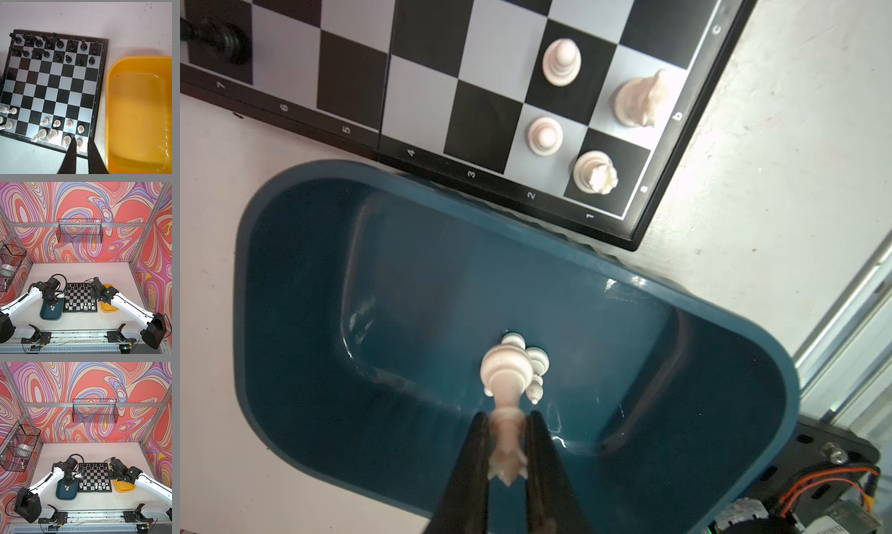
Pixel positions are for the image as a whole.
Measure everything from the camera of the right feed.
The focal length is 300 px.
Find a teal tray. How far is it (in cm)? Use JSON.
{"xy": [249, 276], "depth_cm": 12.6}
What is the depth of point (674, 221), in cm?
16.7
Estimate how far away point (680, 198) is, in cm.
16.3
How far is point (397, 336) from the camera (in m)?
0.206
